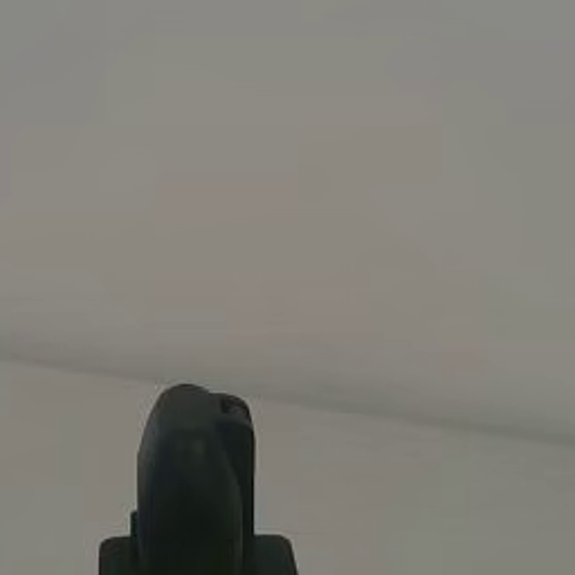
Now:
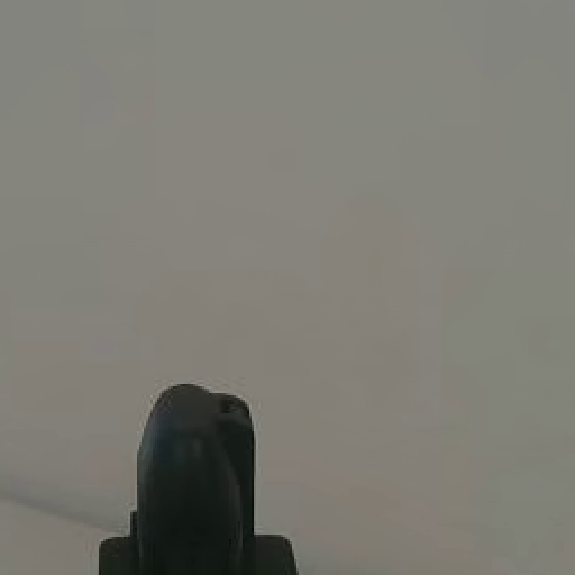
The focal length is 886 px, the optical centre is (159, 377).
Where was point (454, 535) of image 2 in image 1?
[338, 320]
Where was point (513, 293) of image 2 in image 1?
[383, 64]
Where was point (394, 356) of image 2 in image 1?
[273, 141]
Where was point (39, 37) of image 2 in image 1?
out of view
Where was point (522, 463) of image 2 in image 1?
[397, 239]
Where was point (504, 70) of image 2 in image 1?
out of view
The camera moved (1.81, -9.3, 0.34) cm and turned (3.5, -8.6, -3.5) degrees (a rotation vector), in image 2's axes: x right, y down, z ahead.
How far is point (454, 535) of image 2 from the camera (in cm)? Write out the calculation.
In image 1: (338, 320)
Lens distortion: small
Corrected for the turn = (338, 320) rotated by (-3.5, 8.6, 3.5) degrees = (483, 389)
Parallax in y = 389 - 535 = -146 px
Pixels from centre = 389 - 377 = 12 px
Depth = (focal length * move down - pixels from centre * move ahead) / parallax = (886 * (-9.3) - 12 * 0.34) / (-146) = (-8239.8 - 4.08) / (-146) = -8243.88 / (-146) = 56.5 cm
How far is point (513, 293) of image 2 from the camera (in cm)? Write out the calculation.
In image 1: (383, 64)
Lens distortion: small
Corrected for the turn = (383, 64) rotated by (-3.5, 8.6, 3.5) degrees = (543, 128)
Parallax in y = 128 - 293 = -165 px
Pixels from centre = 128 - 377 = -249 px
Depth = (focal length * move down - pixels from centre * move ahead) / parallax = (886 * (-9.3) - (-249) * 0.34) / (-165) = (-8239.8 - (-84.66)) / (-165) = -8155.14 / (-165) = 49.4 cm
